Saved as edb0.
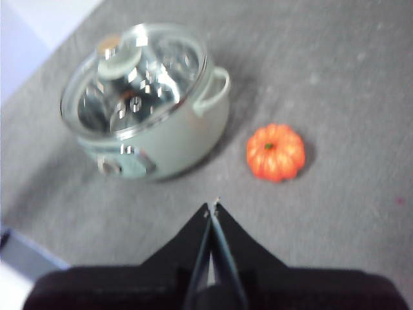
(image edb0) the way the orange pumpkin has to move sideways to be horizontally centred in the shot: left.
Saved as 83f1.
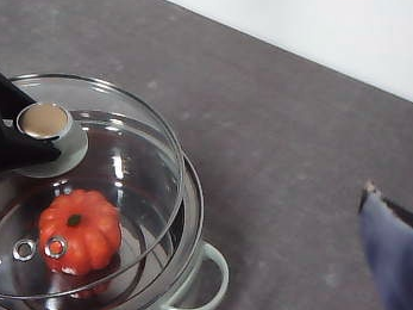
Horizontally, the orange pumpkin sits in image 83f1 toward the left.
